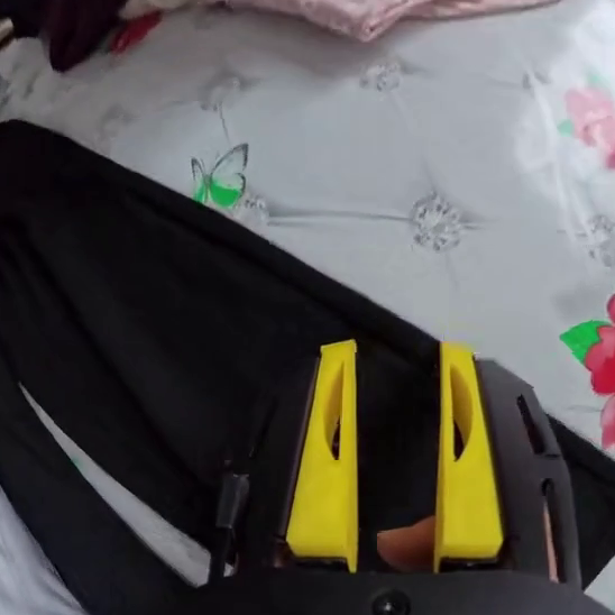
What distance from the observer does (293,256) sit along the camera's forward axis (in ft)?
0.664

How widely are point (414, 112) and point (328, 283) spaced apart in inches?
5.51

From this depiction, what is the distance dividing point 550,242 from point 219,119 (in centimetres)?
26.2

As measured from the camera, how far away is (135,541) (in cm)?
21.6

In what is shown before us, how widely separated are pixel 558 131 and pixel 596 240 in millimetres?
92

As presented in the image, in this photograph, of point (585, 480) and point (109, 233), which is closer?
point (585, 480)

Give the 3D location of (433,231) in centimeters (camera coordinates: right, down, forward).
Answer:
(7.7, -5.0, 18.5)

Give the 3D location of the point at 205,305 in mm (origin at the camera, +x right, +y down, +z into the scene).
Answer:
(-69, -2, 213)

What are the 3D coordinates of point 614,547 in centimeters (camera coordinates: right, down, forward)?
(24.5, 19.2, 12.1)

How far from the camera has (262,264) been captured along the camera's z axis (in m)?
0.205

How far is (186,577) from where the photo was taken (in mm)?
199

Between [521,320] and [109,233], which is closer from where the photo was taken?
[521,320]

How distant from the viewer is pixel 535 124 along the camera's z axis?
0.177m

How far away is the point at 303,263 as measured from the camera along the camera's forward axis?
7.87 inches

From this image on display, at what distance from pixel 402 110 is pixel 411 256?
113 millimetres

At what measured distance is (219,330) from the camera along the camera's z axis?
8.20 inches

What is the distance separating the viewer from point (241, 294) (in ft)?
0.680

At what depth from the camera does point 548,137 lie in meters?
0.174

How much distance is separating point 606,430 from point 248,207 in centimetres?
30.1

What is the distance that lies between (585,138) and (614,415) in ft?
0.721
